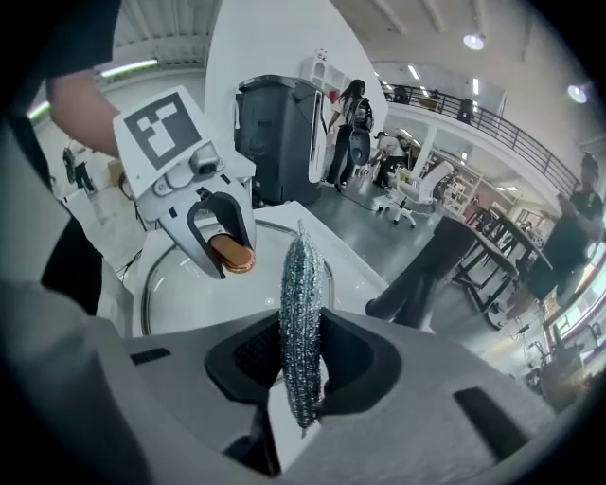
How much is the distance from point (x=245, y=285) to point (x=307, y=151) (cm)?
Roughly 120.8 cm in a straight line.
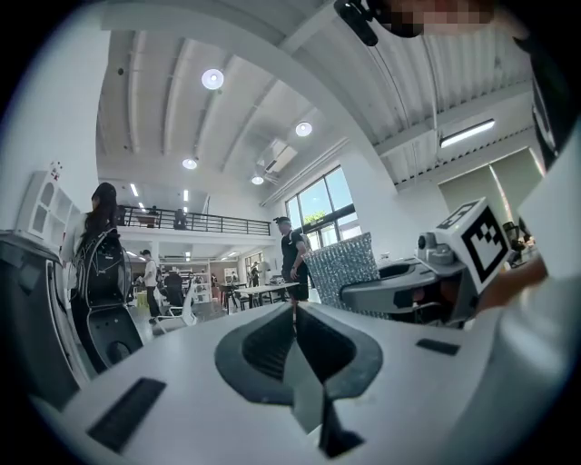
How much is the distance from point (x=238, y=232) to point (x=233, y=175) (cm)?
Roughly 262.1 cm in a straight line.
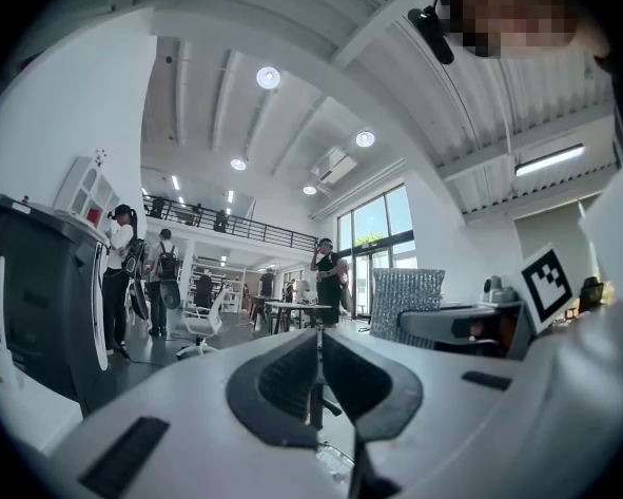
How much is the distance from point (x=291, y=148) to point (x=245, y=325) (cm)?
Roughly 541.6 cm in a straight line.
